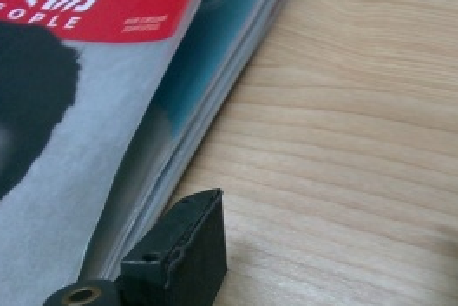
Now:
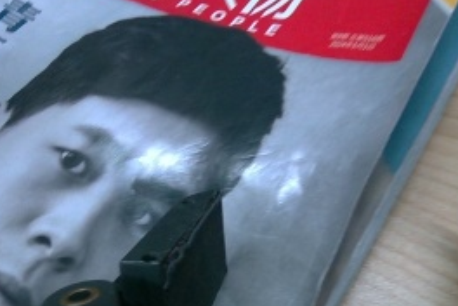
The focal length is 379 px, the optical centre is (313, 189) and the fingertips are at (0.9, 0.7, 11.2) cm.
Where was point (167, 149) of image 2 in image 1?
out of view
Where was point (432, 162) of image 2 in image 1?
[232, 128]
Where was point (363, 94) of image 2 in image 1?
[145, 72]
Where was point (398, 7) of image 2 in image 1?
out of view
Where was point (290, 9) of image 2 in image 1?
[90, 1]
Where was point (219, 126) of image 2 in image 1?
[10, 122]
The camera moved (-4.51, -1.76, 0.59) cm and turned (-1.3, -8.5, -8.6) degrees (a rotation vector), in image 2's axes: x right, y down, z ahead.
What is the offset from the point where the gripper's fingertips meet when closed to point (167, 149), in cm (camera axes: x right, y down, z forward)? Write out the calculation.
In image 1: out of view, so can't triangulate
Depth by eye ≈ 12.9 cm
Right of the camera = (x - centre x) · depth / focal length = (167 - 313) · 12.9 / 379 = -5.0 cm
Down from the camera = (y - centre y) · depth / focal length = (149 - 189) · 12.9 / 379 = -1.4 cm
Offset = (right, down, depth) - fingertips = (-5.0, -1.4, 12.9) - (0.9, 0.7, 11.2) = (-5.9, -2.1, 1.7) cm
Between the fingers? no
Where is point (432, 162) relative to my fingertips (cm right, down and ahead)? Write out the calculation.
In image 1: (232, 128)
Lens distortion: small
With the camera's turn undone = (232, 128) rotated by (1.3, 8.5, 8.6) degrees = (299, 113)
Shift in x = 299 - 432 = -133 px
Pixels from centre = 299 - 313 = -14 px
Depth = (focal length · move right - pixels from centre · move ahead) / shift = (379 · (-4.51) - (-14) · 0.59) / (-133) = (-1709.29 - (-8.26)) / (-133) = -1701.03 / (-133) = 12.8 cm
Right of the camera = (x - centre x) · depth / focal length = (432 - 313) · 12.8 / 379 = 4.0 cm
Down from the camera = (y - centre y) · depth / focal length = (162 - 189) · 12.8 / 379 = -0.9 cm
Offset = (right, down, depth) - fingertips = (4.0, -0.9, 12.8) - (0.9, 0.7, 11.2) = (3.1, -1.6, 1.6) cm
Between the fingers? no
